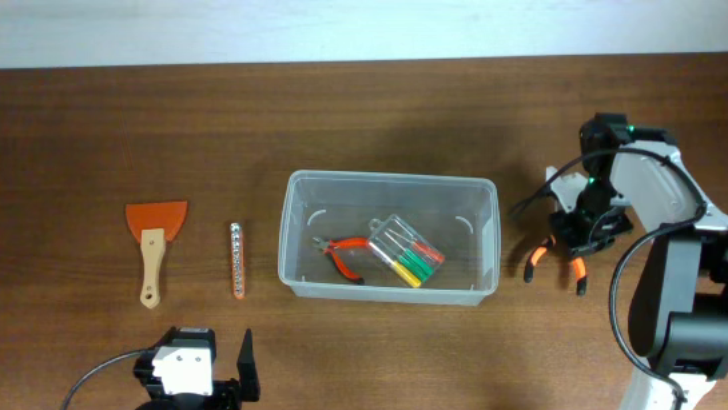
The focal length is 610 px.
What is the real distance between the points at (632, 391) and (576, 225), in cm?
28.7
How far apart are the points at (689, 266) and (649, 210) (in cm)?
10.7
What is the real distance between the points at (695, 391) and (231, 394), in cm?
48.8
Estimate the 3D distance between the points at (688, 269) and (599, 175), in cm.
25.2
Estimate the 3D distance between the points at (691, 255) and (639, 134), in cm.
23.0
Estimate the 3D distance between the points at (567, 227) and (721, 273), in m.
0.303
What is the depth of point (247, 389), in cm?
74.0
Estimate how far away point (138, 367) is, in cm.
71.1
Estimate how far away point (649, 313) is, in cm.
54.5
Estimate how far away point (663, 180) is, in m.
0.612
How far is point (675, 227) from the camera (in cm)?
53.0
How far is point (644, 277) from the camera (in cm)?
56.2
